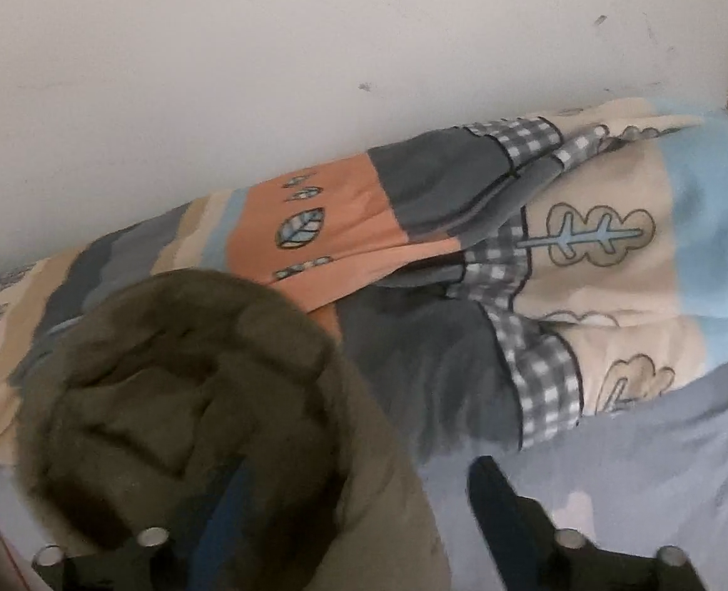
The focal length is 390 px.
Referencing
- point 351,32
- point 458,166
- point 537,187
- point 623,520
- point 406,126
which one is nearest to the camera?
point 623,520

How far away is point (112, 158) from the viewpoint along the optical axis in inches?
23.22

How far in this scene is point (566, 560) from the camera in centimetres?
5.6

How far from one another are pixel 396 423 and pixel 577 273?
0.194 meters

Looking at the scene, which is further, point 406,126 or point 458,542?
point 406,126

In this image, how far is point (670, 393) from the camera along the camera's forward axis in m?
0.298

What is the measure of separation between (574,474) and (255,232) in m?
0.381

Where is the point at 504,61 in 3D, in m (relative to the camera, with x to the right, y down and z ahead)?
(0.232, -0.407, 0.534)

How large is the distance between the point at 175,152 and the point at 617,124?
0.666m

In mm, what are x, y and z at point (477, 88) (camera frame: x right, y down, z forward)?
(189, -361, 569)

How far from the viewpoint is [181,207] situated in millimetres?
530

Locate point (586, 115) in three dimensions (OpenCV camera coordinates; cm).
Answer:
(22.8, -19.9, 32.3)

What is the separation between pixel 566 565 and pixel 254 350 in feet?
0.468

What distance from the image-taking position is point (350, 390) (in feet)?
0.457

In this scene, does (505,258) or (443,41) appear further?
(443,41)

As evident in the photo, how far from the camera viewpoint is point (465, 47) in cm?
52.2

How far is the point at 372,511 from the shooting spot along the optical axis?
136 mm

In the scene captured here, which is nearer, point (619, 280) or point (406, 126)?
point (619, 280)

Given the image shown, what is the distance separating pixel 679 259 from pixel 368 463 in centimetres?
30.9

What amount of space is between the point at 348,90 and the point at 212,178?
28.8 cm

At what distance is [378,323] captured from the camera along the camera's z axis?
30.9 cm

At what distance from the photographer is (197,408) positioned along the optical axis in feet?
0.604

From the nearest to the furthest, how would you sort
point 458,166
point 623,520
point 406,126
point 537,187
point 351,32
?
point 623,520
point 537,187
point 458,166
point 351,32
point 406,126
